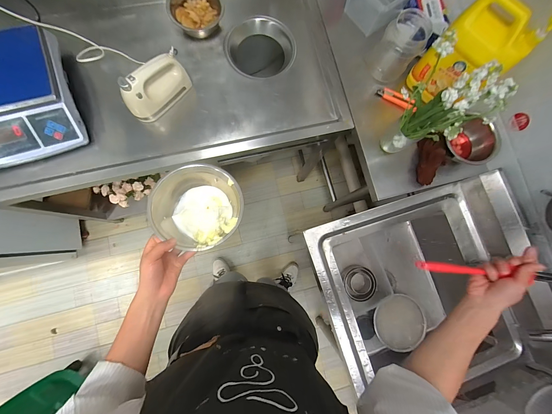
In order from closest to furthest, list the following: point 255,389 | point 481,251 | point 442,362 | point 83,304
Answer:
1. point 255,389
2. point 442,362
3. point 481,251
4. point 83,304

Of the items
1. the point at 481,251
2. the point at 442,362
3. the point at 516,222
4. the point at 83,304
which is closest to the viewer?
the point at 442,362

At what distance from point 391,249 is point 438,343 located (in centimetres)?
52.9

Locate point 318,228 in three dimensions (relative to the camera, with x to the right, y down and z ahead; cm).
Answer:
(13.1, 6.5, 73.0)

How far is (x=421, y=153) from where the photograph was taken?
75.1 centimetres

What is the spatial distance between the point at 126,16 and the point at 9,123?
1.555 feet

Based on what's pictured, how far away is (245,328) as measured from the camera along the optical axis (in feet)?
1.498

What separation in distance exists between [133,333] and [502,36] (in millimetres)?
1028

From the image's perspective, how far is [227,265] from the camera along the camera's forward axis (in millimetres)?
1407

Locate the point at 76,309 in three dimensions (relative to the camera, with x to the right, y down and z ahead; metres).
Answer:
(-1.070, 0.552, 1.281)

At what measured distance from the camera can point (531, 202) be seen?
676 millimetres

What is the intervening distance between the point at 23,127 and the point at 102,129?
0.189m

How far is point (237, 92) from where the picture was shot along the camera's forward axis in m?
0.787

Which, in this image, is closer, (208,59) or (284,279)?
(208,59)

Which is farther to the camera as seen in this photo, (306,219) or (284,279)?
(306,219)

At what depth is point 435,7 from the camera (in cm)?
78.6

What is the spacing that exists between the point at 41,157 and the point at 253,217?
0.994 metres

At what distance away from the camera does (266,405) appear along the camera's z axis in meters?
0.259

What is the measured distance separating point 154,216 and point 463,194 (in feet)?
2.995

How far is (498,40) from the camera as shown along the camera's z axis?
588 mm

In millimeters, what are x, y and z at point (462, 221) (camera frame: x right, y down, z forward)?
(618, 48, 791)

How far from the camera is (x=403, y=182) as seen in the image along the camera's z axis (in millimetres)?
775

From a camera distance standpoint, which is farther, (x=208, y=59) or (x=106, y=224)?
(x=106, y=224)
